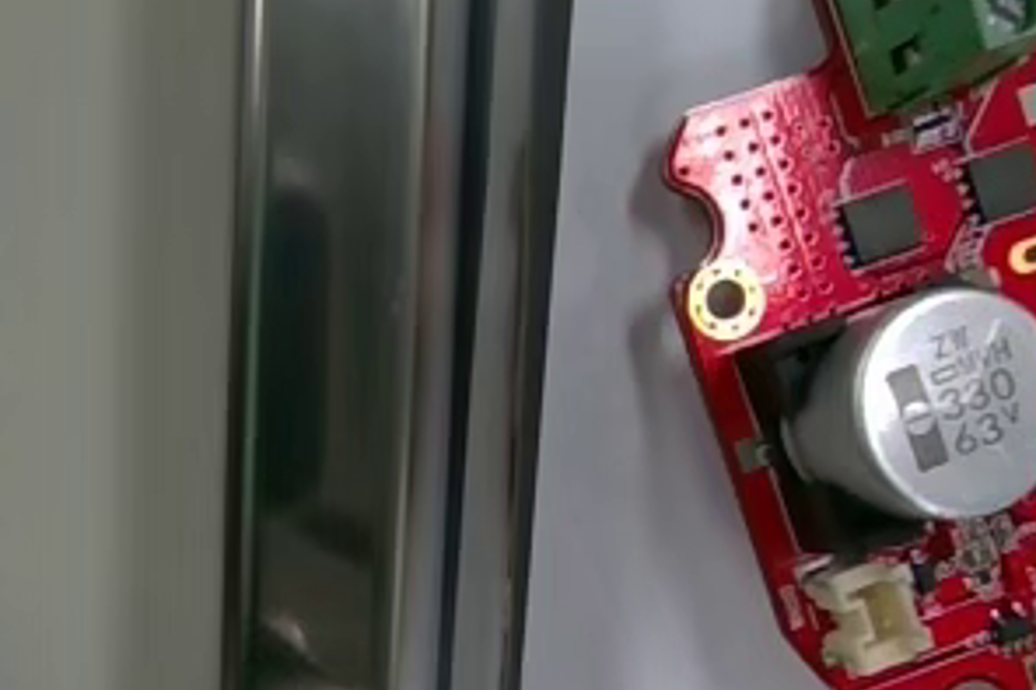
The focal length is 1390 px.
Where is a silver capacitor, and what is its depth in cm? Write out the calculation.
Position in the image: (943, 397)
Edges: (888, 509), (996, 293)
Apparent span = √((996 − 888)² + (509 − 293)²) = 241 px
Physical span ≈ 1.6 cm
Depth = focal length × physical span ÷ apparent span = 1390 × 1.6 ÷ 241 = 9.2 cm
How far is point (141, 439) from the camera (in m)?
0.12
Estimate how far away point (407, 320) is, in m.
0.08
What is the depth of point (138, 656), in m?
0.12
